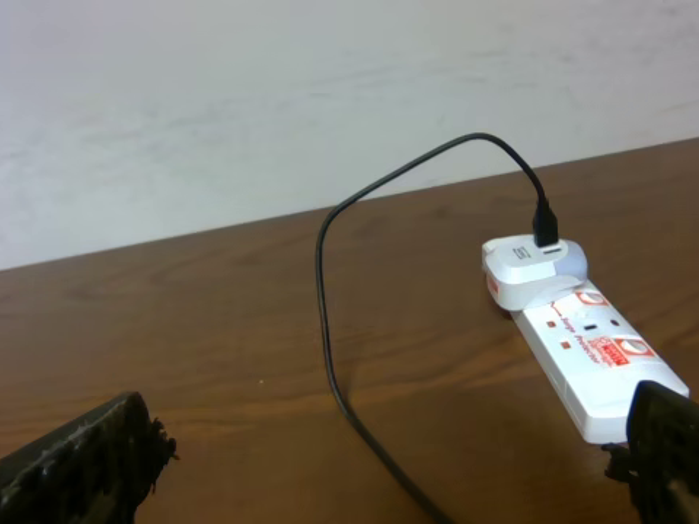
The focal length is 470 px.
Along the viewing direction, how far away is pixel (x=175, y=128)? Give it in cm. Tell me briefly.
From the lens, pixel (x=175, y=128) is about 57.0 cm away.
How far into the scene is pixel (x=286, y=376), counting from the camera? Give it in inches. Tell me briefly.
Pixel (x=286, y=376) sits 14.5 in from the camera.
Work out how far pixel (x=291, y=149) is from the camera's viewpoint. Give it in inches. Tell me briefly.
Pixel (x=291, y=149) is at a depth of 23.2 in.
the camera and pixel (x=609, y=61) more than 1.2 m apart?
No
